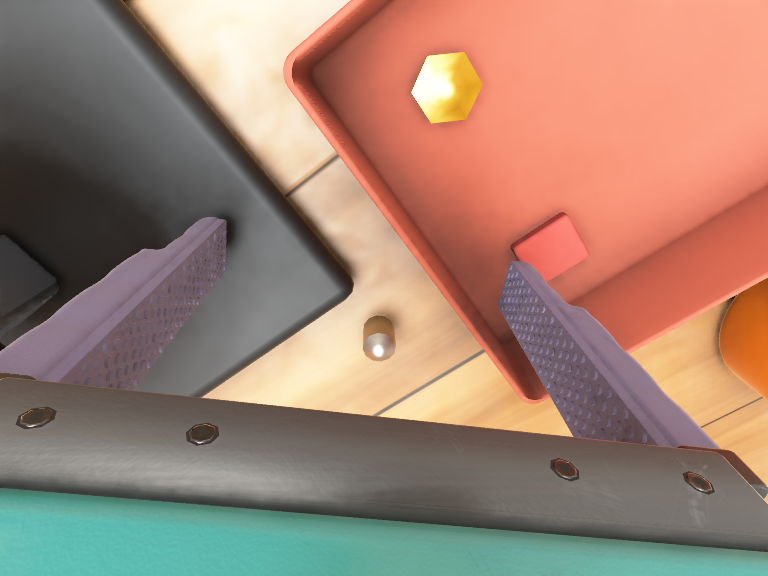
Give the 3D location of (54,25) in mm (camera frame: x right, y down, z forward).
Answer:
(-130, -104, 178)

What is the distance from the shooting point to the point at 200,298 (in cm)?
17.2

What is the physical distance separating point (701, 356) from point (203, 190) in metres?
0.30

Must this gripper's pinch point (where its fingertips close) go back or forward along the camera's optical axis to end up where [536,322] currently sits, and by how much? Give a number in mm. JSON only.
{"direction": "back", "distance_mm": 35}

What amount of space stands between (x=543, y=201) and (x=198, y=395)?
0.708ft

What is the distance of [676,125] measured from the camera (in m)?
0.21

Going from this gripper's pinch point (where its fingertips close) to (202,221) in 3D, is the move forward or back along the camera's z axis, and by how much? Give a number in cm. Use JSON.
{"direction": "back", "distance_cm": 2.0}

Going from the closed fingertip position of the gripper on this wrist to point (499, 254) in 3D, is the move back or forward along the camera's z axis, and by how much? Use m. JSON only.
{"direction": "forward", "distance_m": 0.031}

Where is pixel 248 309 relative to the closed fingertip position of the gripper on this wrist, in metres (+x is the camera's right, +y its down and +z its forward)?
(-0.063, 0.022, 0.025)

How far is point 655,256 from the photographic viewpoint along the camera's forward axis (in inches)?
9.27

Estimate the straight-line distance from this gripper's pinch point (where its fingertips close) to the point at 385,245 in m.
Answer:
0.04

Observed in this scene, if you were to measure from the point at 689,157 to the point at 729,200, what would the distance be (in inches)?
1.34

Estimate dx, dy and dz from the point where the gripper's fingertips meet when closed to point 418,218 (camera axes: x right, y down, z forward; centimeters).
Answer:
(2.5, -2.5, 2.1)

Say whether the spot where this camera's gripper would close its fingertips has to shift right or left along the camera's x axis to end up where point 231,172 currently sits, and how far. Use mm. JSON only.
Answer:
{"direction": "left", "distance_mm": 62}

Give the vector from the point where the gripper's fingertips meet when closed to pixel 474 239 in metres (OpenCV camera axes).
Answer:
(0.054, -0.015, 0.027)

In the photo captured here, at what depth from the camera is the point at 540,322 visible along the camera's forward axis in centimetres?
17.0

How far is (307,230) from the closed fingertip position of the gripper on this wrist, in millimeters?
38

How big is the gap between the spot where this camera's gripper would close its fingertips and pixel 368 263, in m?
0.04

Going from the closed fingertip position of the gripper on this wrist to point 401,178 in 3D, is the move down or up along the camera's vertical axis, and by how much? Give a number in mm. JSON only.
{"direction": "up", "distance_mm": 43}

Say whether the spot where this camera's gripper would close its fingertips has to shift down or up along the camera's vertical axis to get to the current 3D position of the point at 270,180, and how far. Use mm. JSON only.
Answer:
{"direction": "up", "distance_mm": 40}
